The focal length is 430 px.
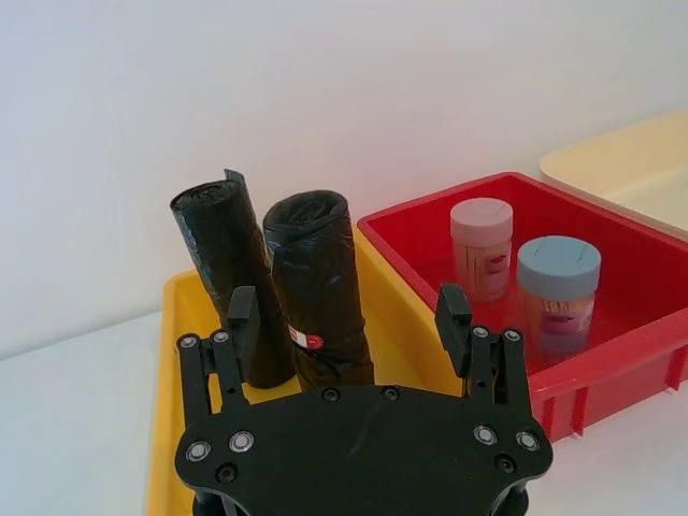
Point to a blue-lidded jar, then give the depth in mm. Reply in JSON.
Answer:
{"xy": [558, 285], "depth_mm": 263}

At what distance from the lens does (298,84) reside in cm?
40.9

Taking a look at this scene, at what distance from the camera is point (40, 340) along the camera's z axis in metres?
0.456

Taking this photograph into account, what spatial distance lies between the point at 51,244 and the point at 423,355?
37.3cm

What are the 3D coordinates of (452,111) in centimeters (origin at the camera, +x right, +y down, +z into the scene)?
(11.8, -16.7, 46.5)

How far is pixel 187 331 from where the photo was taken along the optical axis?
1.148ft

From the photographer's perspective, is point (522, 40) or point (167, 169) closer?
point (167, 169)

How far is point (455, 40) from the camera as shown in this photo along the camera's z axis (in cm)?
43.2

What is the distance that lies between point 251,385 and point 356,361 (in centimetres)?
12.0

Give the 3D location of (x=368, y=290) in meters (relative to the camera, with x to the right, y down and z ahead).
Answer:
(0.021, 0.025, 0.379)

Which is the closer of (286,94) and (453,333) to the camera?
(453,333)

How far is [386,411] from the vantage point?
0.109 metres

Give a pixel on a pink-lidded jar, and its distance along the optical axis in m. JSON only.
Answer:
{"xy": [481, 246], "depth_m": 0.341}

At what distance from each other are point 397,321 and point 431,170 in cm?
23.6

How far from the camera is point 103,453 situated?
316mm

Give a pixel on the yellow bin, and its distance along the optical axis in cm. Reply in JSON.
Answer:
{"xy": [386, 323], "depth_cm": 35.1}

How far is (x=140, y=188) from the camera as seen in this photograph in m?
0.412

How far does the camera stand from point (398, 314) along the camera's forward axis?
12.36 inches

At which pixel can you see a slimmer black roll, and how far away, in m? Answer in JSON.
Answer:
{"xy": [226, 269], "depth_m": 0.270}

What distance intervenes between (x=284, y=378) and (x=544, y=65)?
43.8cm

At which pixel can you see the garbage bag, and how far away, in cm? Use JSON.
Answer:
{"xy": [318, 291], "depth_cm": 21.5}
